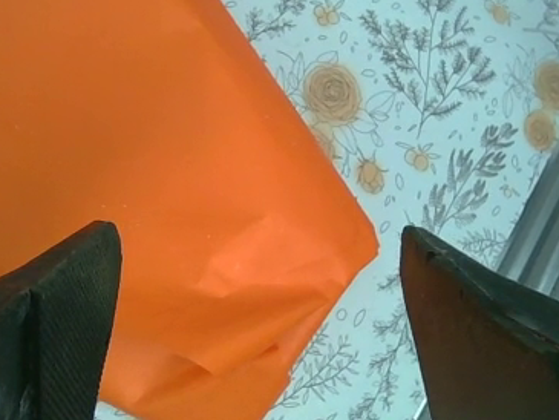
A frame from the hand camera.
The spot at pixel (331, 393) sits 0.335 m from the camera.
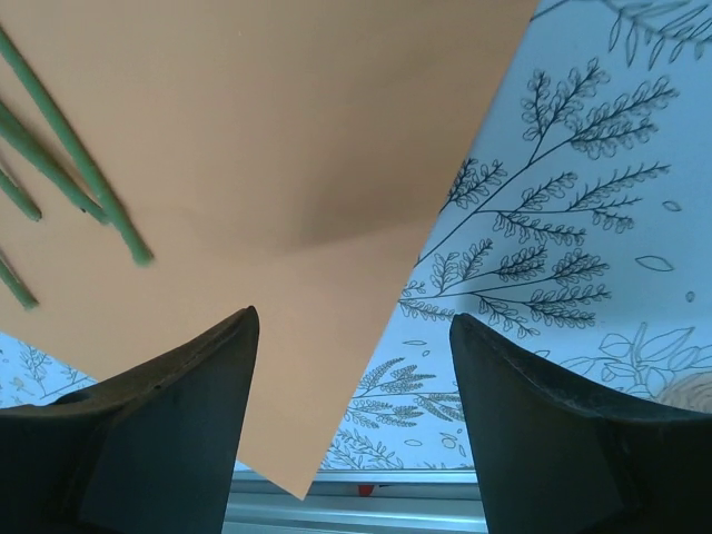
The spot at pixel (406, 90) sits 0.128 m from the camera.
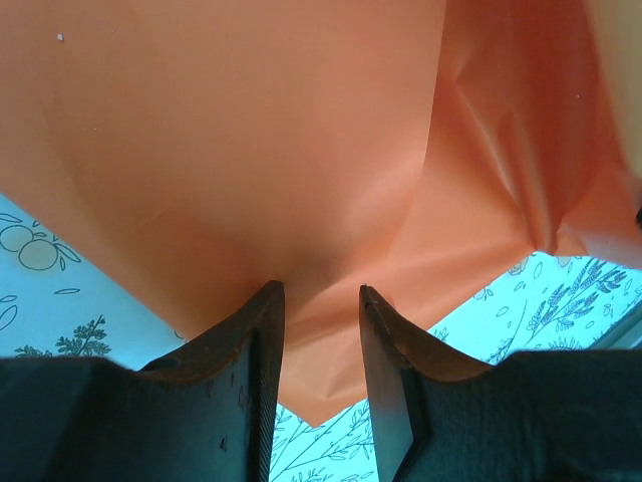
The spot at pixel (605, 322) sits 0.257 m from the camera.
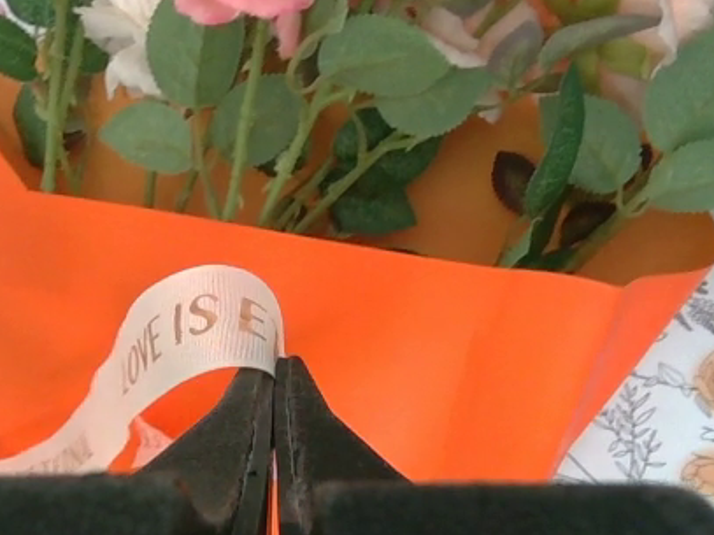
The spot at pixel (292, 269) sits 0.242 m from the camera.
